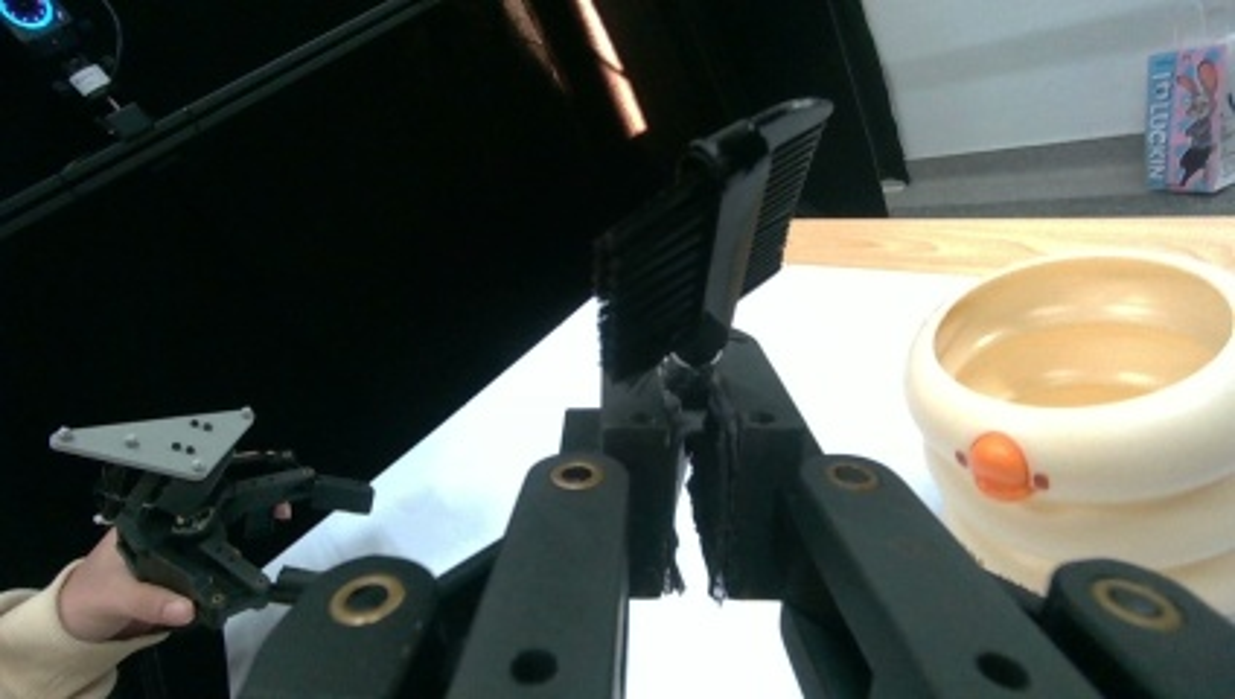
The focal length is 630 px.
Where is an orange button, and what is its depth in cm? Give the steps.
Location: (997, 458)
Edges: (986, 434), (1012, 499)
Apparent size = √((1012 - 986)² + (499 - 434)²) = 70 px
True size ≈ 2.0 cm
Distance = focal length × true size / apparent size = 630 × 2.0 / 70 = 18.0 cm
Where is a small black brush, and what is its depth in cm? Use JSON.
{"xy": [691, 251], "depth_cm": 7.8}
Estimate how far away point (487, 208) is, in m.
1.227
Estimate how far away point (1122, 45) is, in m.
1.199
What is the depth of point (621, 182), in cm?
141.4
